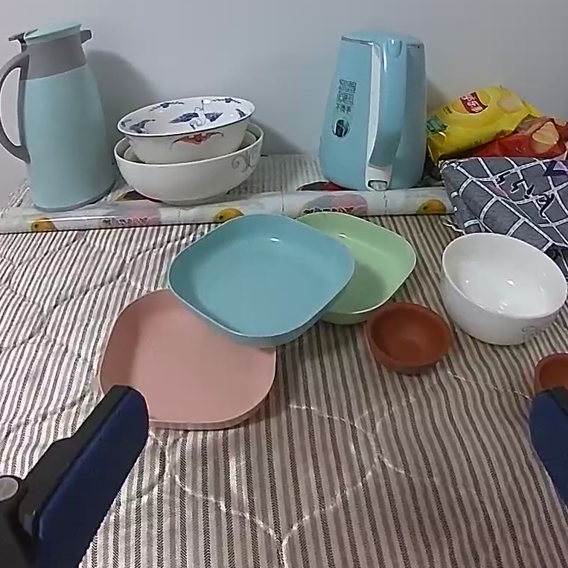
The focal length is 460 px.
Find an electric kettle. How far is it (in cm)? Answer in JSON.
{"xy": [374, 120], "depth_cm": 52.5}
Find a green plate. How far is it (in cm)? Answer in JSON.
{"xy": [383, 254], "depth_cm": 48.3}
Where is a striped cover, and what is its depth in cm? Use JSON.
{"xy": [374, 543], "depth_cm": 25.8}
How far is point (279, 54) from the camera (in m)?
0.611
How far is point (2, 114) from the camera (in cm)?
55.4
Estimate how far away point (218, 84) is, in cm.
62.0
